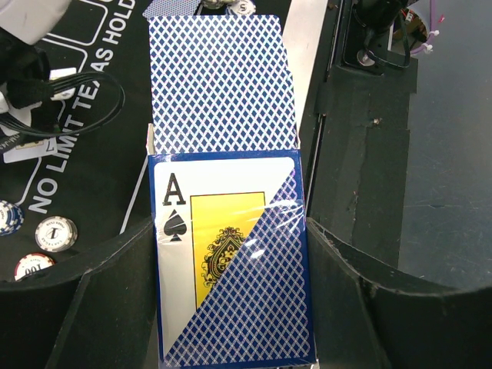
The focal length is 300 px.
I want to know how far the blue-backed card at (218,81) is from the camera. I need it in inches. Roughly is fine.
around 5 in
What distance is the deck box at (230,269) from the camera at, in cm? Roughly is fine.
around 12 cm
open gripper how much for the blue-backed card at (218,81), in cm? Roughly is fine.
around 6 cm
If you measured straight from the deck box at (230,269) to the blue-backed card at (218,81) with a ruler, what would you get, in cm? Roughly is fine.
around 8 cm
